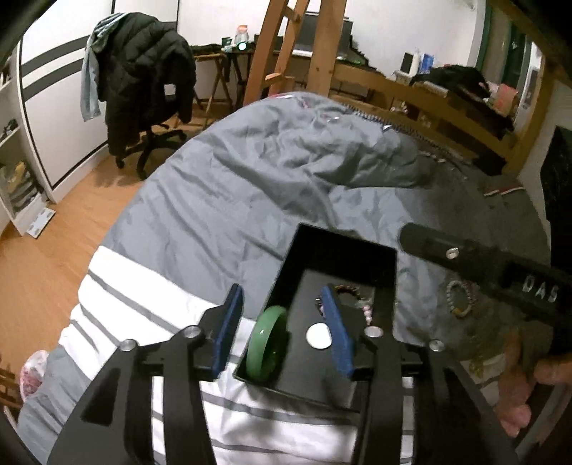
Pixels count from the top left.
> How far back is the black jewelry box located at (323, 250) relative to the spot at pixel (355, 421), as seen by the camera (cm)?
10.7 cm
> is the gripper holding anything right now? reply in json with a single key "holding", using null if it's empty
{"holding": null}
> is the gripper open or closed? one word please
open
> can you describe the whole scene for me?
the camera looks down over a bed with grey bedding and a white striped part, where an open black box holds a beaded bracelet, a round white item and something green. another bracelet lies on the bedding to the right, and a hand is visible at the right edge. behind the bed there's a wooden frame, a desk area and a chair with a dark jacket hung over it.
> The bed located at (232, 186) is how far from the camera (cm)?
33.7 cm
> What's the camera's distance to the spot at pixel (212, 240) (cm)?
27.6 cm
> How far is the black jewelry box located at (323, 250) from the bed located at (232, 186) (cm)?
17.8 cm
